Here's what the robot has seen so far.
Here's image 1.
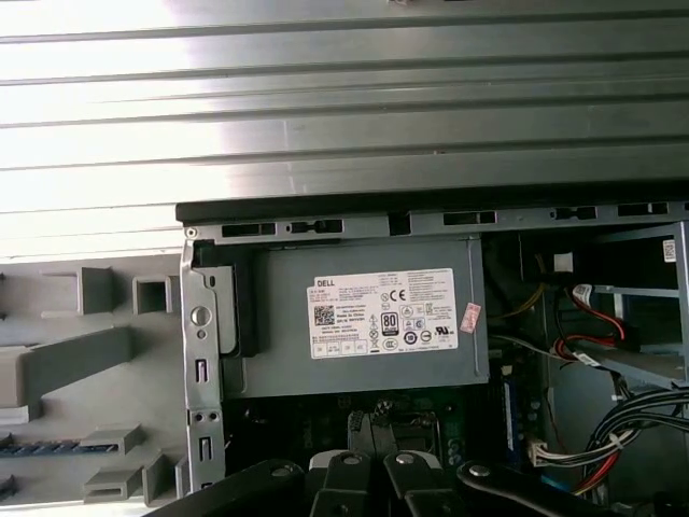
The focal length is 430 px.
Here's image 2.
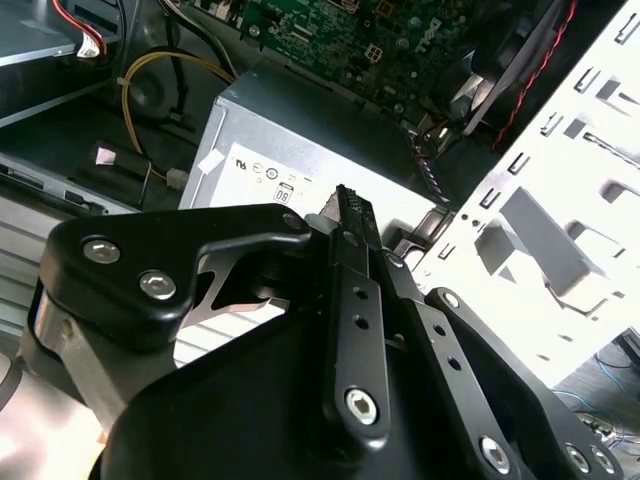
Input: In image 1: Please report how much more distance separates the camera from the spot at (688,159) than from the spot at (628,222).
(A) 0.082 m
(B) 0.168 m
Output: (B) 0.168 m
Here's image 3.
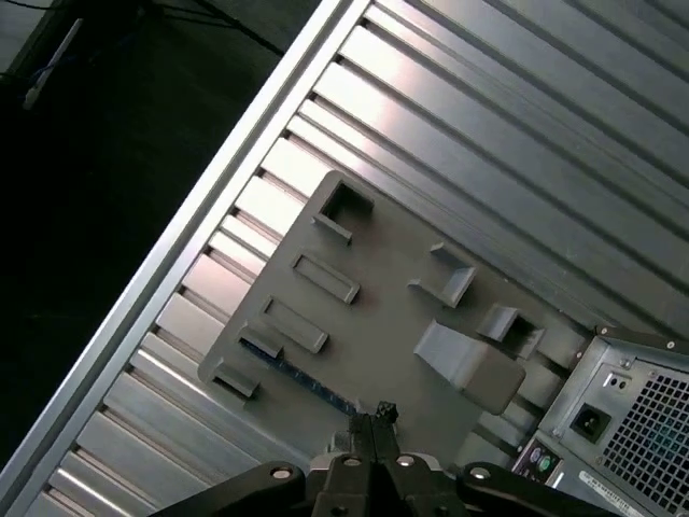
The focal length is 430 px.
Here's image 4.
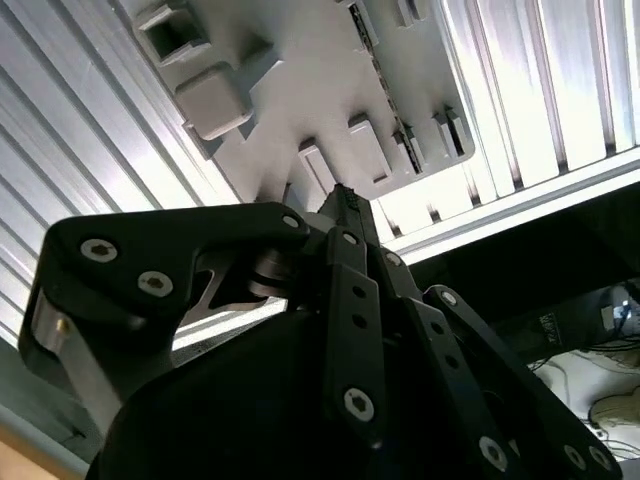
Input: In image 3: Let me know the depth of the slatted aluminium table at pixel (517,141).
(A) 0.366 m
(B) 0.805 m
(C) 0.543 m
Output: (A) 0.366 m
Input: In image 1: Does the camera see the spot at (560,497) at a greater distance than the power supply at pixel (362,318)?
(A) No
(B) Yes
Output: (A) No
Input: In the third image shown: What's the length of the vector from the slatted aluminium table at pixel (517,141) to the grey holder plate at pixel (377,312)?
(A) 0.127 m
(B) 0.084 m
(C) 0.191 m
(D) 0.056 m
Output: (C) 0.191 m
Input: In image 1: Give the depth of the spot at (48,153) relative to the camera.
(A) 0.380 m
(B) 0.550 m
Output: (A) 0.380 m
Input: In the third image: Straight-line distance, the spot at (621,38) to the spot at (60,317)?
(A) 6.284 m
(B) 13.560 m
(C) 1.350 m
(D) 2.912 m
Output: (C) 1.350 m
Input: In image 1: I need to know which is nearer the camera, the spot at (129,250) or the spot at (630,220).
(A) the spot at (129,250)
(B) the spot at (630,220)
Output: (B) the spot at (630,220)
